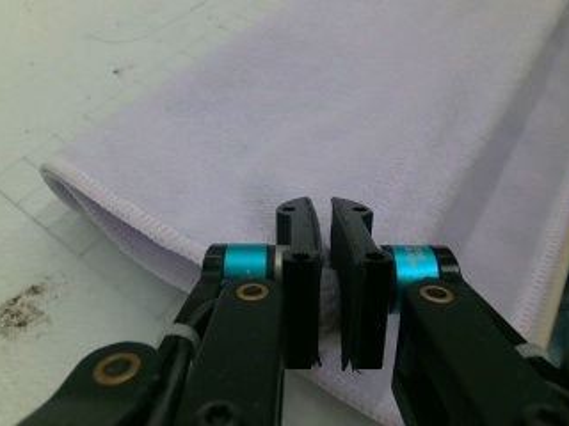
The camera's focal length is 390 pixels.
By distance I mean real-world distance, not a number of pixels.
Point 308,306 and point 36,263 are 13.7 cm apart.
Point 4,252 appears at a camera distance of 16.6 cm.
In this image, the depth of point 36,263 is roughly 16.4 cm.
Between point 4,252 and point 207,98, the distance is 12.4 cm.
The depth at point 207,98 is 21.7 cm.
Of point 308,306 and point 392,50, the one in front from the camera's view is point 308,306.
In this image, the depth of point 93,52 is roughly 25.4 cm.
